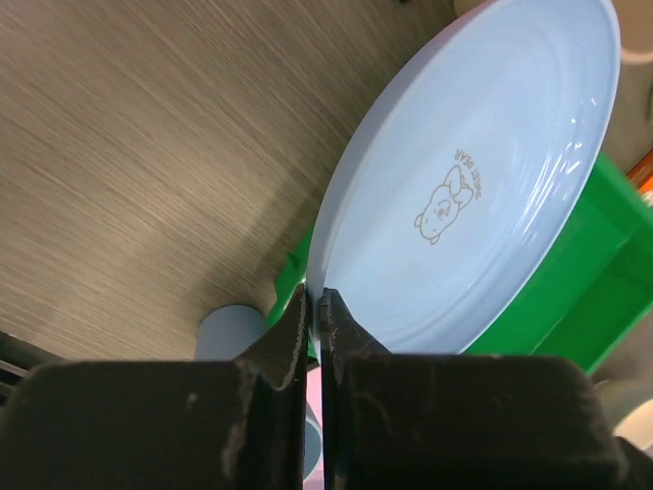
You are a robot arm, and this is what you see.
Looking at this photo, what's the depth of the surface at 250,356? 84 millimetres.
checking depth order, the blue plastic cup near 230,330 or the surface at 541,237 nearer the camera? The surface at 541,237.
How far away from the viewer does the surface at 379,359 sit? 37 millimetres.
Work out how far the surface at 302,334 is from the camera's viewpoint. 99 millimetres.
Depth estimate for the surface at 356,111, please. 295 millimetres.
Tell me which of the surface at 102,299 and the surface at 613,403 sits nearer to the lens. The surface at 102,299.
